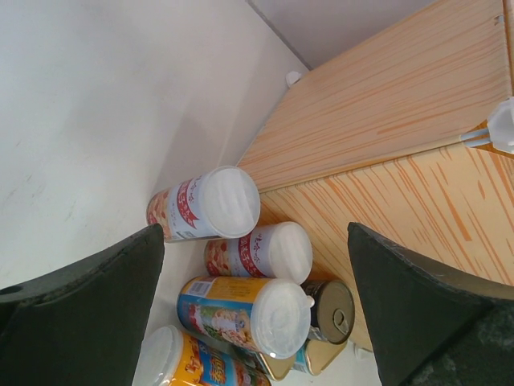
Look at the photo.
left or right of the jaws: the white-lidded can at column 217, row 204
Left.
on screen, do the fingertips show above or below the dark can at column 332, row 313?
Above.
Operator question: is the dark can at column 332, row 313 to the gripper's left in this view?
No.
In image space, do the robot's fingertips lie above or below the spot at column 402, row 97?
Below.
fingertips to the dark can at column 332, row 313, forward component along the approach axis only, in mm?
Approx. 47 millimeters.
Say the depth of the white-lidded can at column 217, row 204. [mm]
Approx. 275 millimeters.
